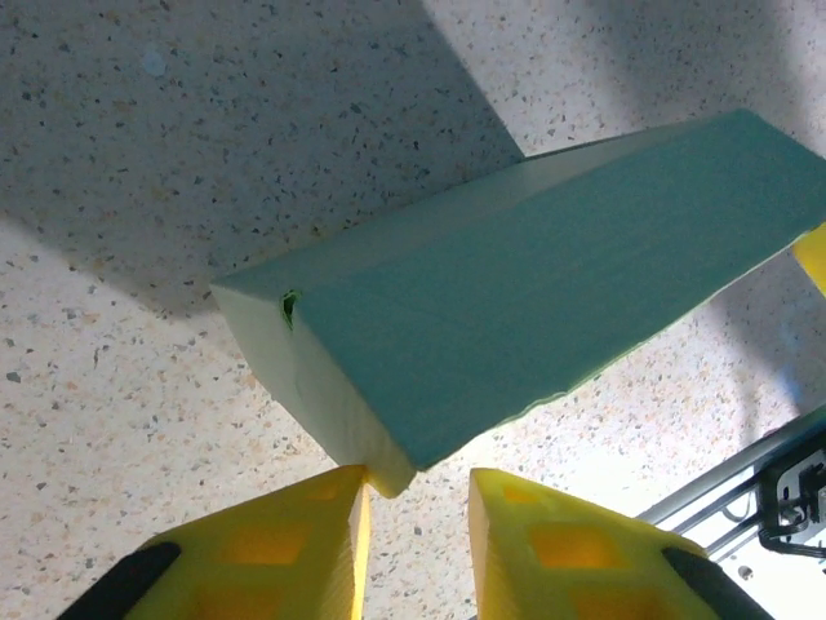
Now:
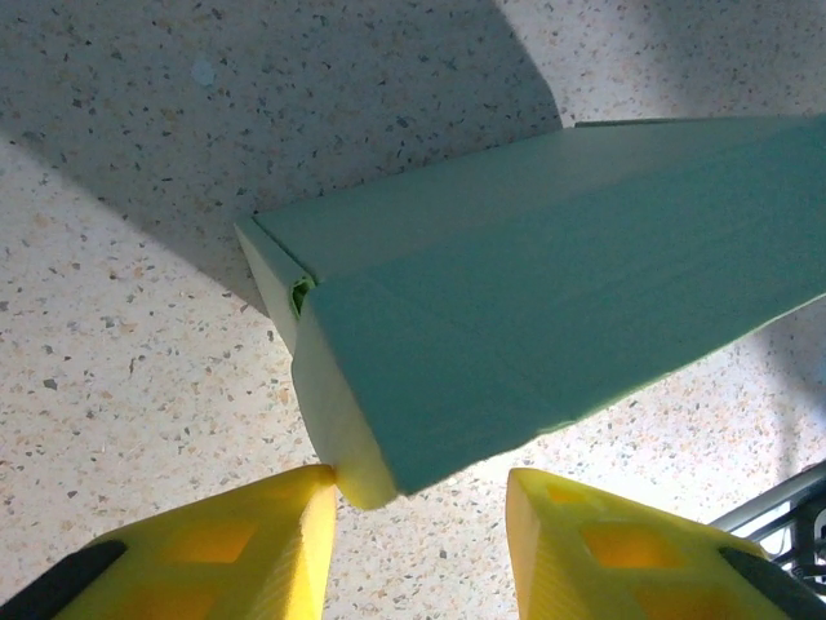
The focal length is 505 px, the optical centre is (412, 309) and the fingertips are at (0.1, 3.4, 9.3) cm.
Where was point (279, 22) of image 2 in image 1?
[227, 12]
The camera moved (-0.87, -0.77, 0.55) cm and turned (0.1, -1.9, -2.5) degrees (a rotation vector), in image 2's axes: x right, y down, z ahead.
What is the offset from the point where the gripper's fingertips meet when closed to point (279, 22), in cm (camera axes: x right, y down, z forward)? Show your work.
Same point in image 1: (227, 12)
Lens distortion: small
Without the rotation = (227, 12) rotated by (-0.1, 1.9, 2.5) degrees = (259, 9)
Shift in x = 259 - 279 = -20 px
Pixels from centre = 259 - 412 = -153 px
Depth = (focal length × move right - pixels from centre × move ahead) / shift = (505 × (-0.87) - (-153) × 0.55) / (-20) = (-439.35 - (-84.15)) / (-20) = -355.2 / (-20) = 17.8 cm
Right of the camera = (x - centre x) × depth / focal length = (279 - 412) × 17.8 / 505 = -4.7 cm
Down from the camera = (y - centre y) × depth / focal length = (22 - 309) × 17.8 / 505 = -10.1 cm
From the fingertips = (right, down, depth) - fingertips = (-4.7, -10.1, 17.8) - (0.1, 3.4, 9.3) = (-4.8, -13.5, 8.5) cm
Would the fingertips close on that exact spot? no
